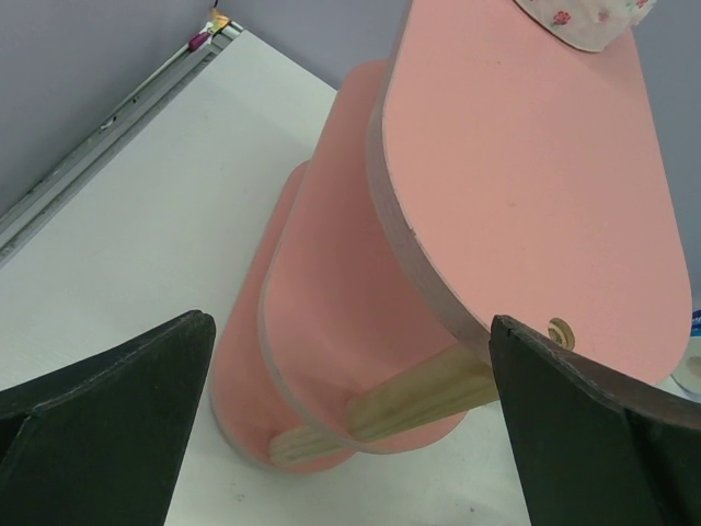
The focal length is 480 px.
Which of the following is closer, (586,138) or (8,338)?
(586,138)

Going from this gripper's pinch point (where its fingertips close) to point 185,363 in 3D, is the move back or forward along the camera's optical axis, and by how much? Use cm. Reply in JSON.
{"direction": "back", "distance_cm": 2.0}

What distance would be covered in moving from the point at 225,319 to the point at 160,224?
0.415 feet

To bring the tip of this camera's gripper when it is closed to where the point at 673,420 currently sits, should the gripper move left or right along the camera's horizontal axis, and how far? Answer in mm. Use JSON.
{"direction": "right", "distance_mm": 47}

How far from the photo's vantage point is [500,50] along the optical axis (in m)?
0.25

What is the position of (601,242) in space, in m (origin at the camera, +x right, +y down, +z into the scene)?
(0.115, -0.009, 0.212)

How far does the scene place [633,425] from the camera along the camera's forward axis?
0.07 metres

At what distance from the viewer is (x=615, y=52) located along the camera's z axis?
323 millimetres

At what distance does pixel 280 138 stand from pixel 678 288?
0.52 meters

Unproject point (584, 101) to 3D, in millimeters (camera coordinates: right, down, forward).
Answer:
(135, -93, 269)

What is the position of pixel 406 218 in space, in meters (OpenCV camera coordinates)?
(0.020, -0.015, 0.165)

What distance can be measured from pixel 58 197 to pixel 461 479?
530 mm

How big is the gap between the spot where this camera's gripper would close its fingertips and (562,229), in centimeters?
11.2

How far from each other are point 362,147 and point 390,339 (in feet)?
0.57

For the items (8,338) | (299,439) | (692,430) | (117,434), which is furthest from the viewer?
(8,338)

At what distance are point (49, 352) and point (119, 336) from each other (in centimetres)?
5.6

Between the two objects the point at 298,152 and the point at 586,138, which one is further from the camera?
the point at 298,152

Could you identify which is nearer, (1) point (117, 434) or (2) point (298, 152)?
(1) point (117, 434)

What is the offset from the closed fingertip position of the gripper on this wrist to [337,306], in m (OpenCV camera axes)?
(-0.008, 0.012, 0.186)

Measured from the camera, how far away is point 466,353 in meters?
0.20

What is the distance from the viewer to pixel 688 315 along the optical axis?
0.22 m

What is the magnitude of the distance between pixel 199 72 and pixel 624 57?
0.52 m

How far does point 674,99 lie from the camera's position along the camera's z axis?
1.908 feet

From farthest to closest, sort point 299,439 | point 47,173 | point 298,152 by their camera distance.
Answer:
point 298,152 > point 47,173 > point 299,439

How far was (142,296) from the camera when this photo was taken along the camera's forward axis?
47.4 cm

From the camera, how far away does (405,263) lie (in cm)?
17.0

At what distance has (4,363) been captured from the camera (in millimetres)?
403
